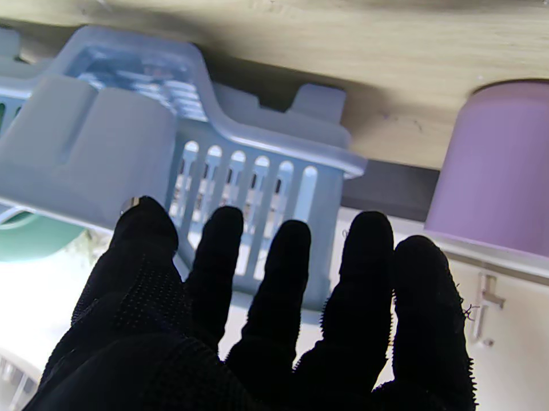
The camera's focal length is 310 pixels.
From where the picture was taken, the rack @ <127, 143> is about eight inches away.
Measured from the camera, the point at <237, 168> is ten inches away.
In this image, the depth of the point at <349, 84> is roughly ten inches.
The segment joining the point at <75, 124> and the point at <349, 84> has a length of eight inches.
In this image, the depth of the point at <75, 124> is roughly eight inches.
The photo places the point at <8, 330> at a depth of thirty-three inches.
